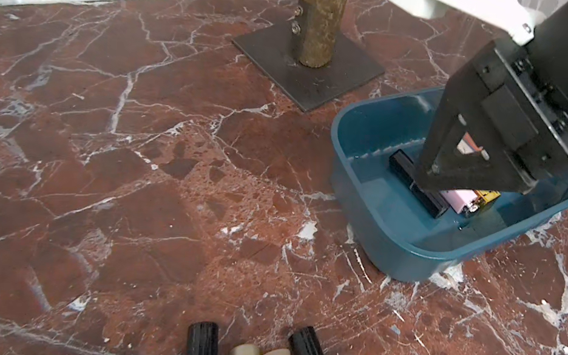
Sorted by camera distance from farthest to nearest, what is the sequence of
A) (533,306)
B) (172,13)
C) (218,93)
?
(172,13) → (218,93) → (533,306)

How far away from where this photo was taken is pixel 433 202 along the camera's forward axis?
15.21 inches

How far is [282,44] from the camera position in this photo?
52.3 centimetres

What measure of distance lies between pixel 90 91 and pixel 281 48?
21.3 centimetres

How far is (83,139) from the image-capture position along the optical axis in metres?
0.41

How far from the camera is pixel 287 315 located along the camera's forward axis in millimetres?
327

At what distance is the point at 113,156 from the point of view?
1.307 ft

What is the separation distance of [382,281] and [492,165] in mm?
174

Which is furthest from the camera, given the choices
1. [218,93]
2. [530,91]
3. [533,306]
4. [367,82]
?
[367,82]

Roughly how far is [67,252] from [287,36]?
1.102 feet

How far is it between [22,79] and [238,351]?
330 millimetres

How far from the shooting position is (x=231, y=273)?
0.34 m

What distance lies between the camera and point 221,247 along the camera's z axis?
356 mm

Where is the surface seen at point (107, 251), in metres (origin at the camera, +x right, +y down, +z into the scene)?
(-0.129, 0.051, 0.346)

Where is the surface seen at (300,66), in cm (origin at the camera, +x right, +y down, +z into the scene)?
(2.4, -13.0, 50.2)

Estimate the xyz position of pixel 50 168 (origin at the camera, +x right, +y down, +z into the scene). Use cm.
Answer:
(-19.0, -0.9, 38.5)

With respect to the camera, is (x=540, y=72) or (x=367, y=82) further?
(x=367, y=82)

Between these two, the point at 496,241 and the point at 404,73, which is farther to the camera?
the point at 404,73

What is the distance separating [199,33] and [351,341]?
1.255 feet

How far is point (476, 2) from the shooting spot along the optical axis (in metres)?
0.20

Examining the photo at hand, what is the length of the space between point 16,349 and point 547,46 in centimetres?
35.5

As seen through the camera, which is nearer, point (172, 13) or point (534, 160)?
point (534, 160)

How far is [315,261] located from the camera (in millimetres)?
354
